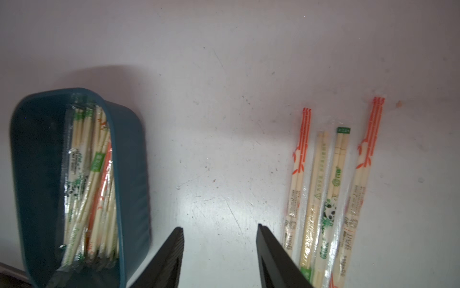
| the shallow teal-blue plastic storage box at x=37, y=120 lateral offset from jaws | left by 26.1 cm |
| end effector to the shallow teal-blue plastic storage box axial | 14.8 cm |
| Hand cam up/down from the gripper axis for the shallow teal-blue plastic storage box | up |
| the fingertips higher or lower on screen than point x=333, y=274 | higher |
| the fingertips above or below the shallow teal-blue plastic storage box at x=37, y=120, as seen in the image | below |
